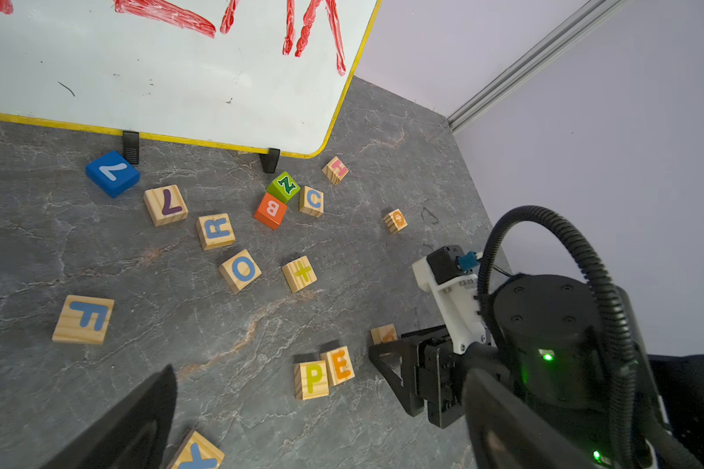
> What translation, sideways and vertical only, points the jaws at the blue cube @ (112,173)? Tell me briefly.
17.9 cm left and 0.4 cm up, roughly.
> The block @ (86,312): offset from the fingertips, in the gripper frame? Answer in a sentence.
It's 16.7 cm left, 6.7 cm down and 10.6 cm forward.
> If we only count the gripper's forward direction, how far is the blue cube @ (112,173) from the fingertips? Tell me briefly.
Still 19.6 cm.
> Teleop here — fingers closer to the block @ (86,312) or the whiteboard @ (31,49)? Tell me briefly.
The block.
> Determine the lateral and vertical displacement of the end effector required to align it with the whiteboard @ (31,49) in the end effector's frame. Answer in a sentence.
Move 21.1 cm left and 9.6 cm up.
